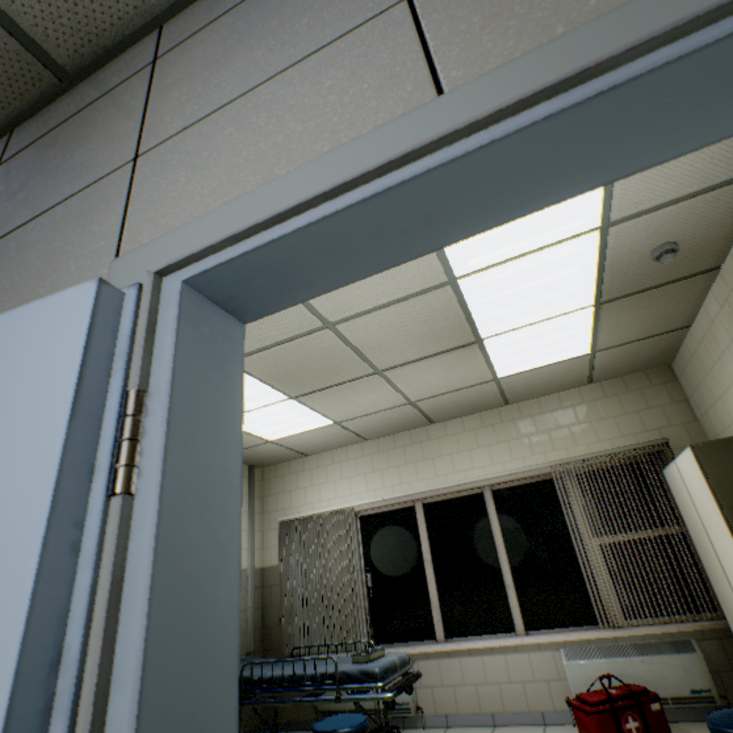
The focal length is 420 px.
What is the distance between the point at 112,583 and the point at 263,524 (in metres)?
6.17

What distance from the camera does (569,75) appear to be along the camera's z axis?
624mm

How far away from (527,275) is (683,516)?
3044mm

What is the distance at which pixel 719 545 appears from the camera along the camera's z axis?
10.8 ft

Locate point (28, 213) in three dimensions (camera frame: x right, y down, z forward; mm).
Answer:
(-1078, -488, 1365)

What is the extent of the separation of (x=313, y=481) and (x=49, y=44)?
5.53 m

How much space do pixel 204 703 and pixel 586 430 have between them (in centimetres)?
521

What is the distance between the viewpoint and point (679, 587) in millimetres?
4186

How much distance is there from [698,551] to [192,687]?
4.88 meters

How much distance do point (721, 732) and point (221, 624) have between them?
9.66 feet

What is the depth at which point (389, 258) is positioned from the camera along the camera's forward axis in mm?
884

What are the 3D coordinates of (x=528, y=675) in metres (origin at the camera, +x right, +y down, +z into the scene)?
(1.69, 3.23, 4.33)

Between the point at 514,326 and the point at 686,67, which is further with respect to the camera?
the point at 514,326

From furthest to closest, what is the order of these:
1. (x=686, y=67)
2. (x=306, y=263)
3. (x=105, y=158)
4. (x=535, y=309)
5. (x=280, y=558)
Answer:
(x=280, y=558) > (x=535, y=309) > (x=105, y=158) > (x=306, y=263) > (x=686, y=67)

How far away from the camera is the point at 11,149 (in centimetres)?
169

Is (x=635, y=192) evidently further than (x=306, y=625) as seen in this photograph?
No

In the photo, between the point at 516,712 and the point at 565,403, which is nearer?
the point at 516,712

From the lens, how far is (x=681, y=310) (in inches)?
147

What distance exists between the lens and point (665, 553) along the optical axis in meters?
4.33

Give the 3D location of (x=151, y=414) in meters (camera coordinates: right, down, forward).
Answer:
(-0.38, 0.09, 0.76)

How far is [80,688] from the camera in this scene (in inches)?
22.5

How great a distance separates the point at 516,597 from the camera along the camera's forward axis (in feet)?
15.6

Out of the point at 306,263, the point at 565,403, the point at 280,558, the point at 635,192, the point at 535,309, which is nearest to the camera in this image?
the point at 306,263
